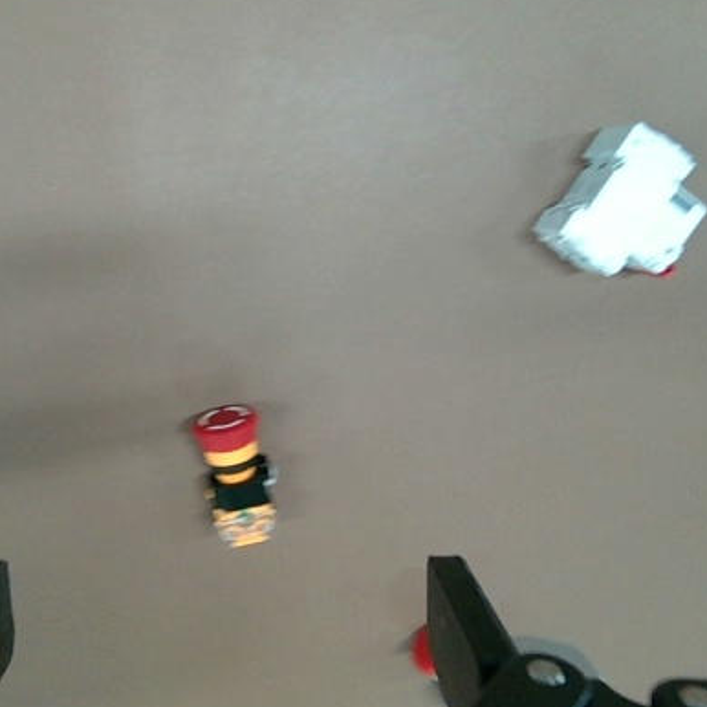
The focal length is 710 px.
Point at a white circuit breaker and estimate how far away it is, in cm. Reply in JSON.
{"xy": [625, 217], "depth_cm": 39.2}
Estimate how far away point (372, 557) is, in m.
0.452
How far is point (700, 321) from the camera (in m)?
0.445
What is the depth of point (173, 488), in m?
0.429
